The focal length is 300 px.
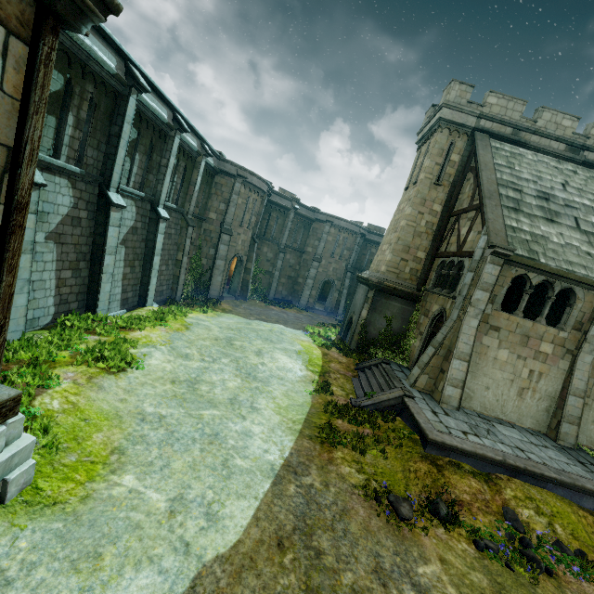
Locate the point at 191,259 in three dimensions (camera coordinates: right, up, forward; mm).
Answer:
(-7631, 2723, 21516)

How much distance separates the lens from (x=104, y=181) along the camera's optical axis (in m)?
11.3

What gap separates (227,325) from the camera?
54.5 ft

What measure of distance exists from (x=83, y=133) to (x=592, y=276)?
790 inches

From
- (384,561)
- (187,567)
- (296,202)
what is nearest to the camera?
(187,567)

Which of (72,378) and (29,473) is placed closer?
(29,473)

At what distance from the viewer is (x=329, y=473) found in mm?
8031

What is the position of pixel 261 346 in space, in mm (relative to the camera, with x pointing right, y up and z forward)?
(-1784, -2479, 14828)

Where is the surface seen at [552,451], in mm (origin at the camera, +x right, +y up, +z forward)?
(9417, -5691, 10938)

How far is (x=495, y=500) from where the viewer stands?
848 cm

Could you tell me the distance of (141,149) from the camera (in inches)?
520

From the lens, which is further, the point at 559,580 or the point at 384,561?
the point at 559,580

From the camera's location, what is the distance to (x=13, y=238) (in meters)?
3.93

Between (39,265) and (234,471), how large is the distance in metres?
8.93

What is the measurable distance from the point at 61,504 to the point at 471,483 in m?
10.1

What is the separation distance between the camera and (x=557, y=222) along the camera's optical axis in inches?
539

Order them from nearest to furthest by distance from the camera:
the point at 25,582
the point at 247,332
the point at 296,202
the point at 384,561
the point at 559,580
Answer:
the point at 25,582 → the point at 384,561 → the point at 559,580 → the point at 247,332 → the point at 296,202

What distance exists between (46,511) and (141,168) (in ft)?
43.1

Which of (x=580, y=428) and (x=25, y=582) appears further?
(x=580, y=428)

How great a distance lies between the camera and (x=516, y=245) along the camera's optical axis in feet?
40.6

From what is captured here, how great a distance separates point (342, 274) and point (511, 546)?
90.9 feet

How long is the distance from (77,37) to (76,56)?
22.1 inches

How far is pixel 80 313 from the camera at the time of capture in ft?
38.8
